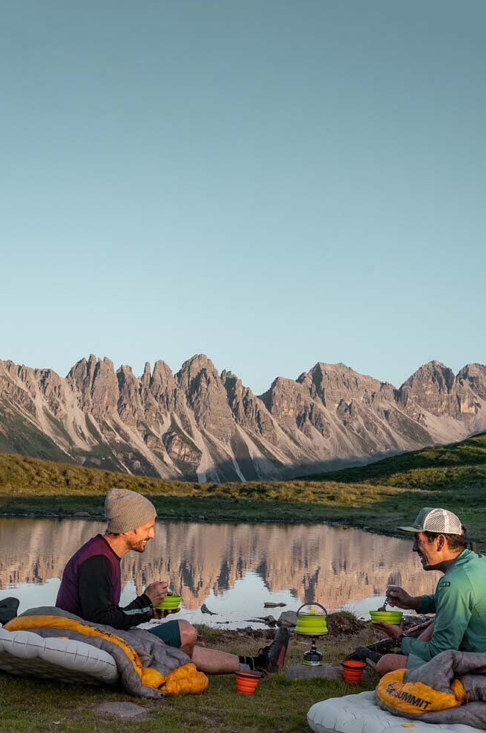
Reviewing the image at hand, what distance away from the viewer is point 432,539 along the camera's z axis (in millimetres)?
9737

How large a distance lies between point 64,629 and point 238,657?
3.20 m

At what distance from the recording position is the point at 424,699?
8155 mm

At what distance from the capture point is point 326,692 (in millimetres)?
10738

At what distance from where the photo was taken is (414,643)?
9868 millimetres

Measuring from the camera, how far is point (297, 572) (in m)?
30.5

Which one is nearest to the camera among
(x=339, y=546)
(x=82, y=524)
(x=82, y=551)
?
(x=82, y=551)

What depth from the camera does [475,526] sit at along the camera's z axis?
47.2 meters

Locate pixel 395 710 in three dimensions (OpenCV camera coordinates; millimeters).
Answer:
(1689, 3812, 8278)

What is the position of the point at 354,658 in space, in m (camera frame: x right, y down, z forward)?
(1.71, 4.49, 11.44)

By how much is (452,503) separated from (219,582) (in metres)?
48.2

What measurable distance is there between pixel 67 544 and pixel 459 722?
1221 inches

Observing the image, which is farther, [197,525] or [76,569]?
[197,525]

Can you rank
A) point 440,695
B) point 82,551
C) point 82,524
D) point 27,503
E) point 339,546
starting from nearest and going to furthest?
point 440,695 → point 82,551 → point 339,546 → point 82,524 → point 27,503

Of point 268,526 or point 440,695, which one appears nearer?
point 440,695

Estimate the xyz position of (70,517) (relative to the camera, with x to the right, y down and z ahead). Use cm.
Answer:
(-1339, 1179, 5839)

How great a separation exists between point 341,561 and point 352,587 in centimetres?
830

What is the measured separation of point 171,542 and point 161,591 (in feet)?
99.2

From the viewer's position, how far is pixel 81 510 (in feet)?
205

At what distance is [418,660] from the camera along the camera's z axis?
941 cm

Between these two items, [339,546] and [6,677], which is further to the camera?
[339,546]

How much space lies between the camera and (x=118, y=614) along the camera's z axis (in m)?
10.2

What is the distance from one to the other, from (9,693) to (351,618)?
10.2 metres
